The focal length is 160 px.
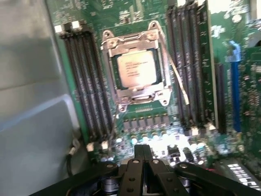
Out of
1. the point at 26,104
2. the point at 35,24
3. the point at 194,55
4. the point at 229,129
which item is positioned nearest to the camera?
the point at 26,104

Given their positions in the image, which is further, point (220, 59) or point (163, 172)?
point (220, 59)

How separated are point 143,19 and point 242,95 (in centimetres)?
14.4

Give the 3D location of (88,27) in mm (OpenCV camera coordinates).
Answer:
(-46, -79, 174)

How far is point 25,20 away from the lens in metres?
0.148

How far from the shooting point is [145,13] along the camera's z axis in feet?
0.604

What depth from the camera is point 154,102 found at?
0.208m

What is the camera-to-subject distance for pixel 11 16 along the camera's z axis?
13.2cm

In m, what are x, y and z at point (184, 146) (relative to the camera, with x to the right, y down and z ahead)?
(0.075, 0.065, 0.221)

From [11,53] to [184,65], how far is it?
0.173 m

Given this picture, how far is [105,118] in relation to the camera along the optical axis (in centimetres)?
21.7

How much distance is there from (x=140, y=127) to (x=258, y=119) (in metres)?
0.130

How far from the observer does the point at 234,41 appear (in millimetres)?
186

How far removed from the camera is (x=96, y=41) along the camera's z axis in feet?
0.639

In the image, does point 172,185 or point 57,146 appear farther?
point 57,146

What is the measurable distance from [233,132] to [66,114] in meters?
0.221

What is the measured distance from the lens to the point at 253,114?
0.170 meters
